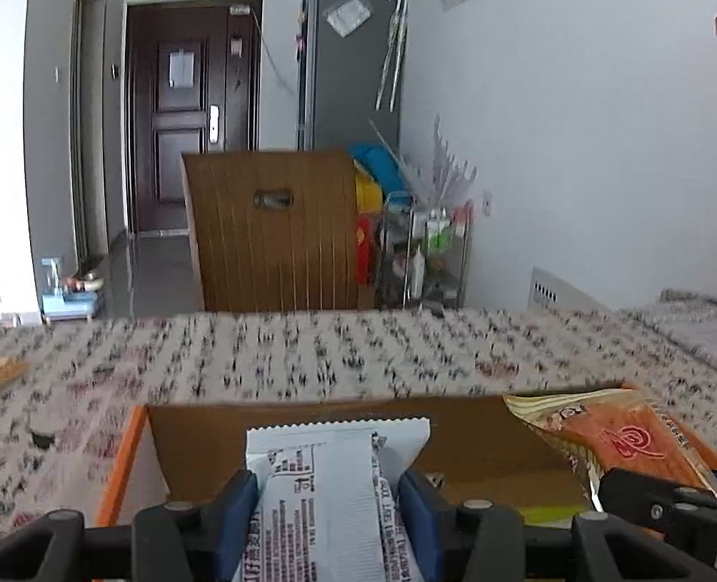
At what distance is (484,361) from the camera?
21.15 inches

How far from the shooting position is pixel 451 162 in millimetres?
2295

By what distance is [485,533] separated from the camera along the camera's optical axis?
0.282ft

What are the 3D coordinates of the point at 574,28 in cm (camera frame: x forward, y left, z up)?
(132.2, -62.3, 77.2)

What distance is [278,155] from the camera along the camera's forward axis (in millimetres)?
1164

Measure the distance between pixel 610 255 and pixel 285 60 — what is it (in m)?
3.810

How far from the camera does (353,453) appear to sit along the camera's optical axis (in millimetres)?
132

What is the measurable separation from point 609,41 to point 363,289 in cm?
119.7

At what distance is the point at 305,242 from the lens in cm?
117.2

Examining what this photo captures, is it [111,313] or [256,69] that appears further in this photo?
[256,69]

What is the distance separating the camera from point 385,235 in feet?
7.914

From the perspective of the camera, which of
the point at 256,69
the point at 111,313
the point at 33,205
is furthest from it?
the point at 256,69

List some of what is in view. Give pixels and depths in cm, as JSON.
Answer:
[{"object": "white packet", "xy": [335, 519], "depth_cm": 11.7}, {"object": "desk", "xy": [335, 355], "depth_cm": 53.2}, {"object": "orange packet", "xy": [628, 441], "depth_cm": 20.6}, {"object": "box", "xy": [192, 441], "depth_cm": 29.6}]

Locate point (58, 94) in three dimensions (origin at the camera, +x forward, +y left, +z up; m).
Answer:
(2.628, 1.716, 1.205)

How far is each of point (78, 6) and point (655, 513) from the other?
3.834 meters

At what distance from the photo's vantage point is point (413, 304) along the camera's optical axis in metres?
2.175

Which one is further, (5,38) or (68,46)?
(68,46)

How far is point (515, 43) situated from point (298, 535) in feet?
6.214
